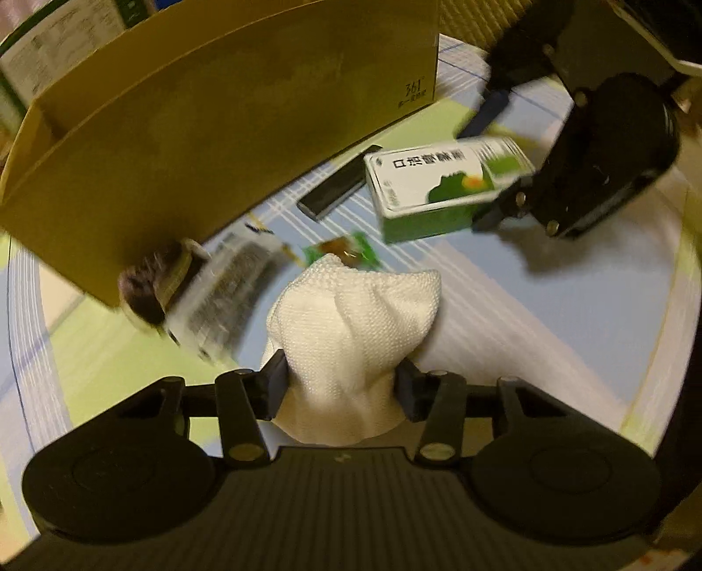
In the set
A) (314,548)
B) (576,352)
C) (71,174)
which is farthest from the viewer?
(576,352)

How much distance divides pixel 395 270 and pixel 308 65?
5.48 inches

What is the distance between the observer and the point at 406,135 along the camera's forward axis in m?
0.26

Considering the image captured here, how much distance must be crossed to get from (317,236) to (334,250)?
0.03 m

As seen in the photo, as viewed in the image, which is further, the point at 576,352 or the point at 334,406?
the point at 576,352

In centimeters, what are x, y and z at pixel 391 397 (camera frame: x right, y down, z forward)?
(2.2, 5.3, 13.9)

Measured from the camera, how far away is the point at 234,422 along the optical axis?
7.2 centimetres

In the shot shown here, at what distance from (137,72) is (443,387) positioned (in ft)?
1.26

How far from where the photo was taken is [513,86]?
0.520ft

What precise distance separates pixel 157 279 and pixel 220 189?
71mm

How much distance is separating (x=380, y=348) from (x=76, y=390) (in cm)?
23.3

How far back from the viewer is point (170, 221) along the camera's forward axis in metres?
0.19

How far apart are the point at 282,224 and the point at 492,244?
14.4cm

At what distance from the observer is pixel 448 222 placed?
0.643 feet

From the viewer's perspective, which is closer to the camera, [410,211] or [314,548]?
[314,548]

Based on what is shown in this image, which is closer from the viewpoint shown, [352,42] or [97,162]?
[97,162]

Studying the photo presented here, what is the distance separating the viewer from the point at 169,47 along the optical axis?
0.25 meters

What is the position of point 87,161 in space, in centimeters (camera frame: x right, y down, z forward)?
(-13.0, -6.0, 12.1)

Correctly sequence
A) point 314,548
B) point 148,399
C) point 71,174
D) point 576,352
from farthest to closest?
1. point 576,352
2. point 71,174
3. point 148,399
4. point 314,548

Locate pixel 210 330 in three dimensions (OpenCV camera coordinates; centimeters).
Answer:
(-7.5, 2.9, 17.3)

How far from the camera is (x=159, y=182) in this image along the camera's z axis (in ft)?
0.54

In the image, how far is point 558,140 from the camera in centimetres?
11.9

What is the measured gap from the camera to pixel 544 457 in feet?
0.17
